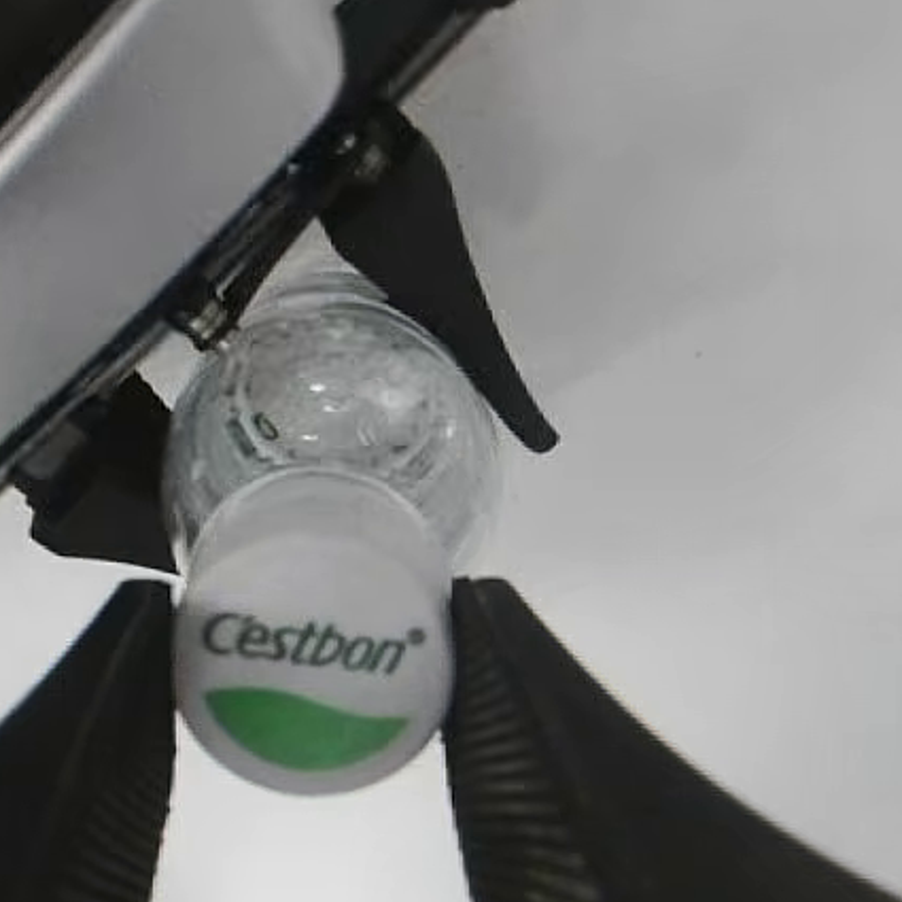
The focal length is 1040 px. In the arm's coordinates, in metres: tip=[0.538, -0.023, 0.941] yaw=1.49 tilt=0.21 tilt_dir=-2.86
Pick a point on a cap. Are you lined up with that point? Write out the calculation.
Cap: at (310, 682)
Going straight down, the gripper lands at: (315, 659)
Offset right in the picture ≈ 0.000 m
Offset up in the picture ≈ 0.003 m
Picture right, in the arm's axes = (cos(yaw), sin(yaw)) = (cos(1.49), sin(1.49)) = (0.081, 0.997)
Picture up, in the arm's axes = (-sin(yaw), cos(yaw)) = (-0.997, 0.081)
Move = offset right · picture right + offset up · picture up = 0.000 · (0.081, 0.997) + 0.003 · (-0.997, 0.081) = (-0.003, 0.000) m
Goal = tip + move = (0.538, -0.023) + (-0.003, 0.000) = (0.535, -0.023) m
Length of the move = √((-0.003)² + 0.000²) = 0.003 m
Lined up (within 0.02 m)? 0.003 < 0.02, so yes
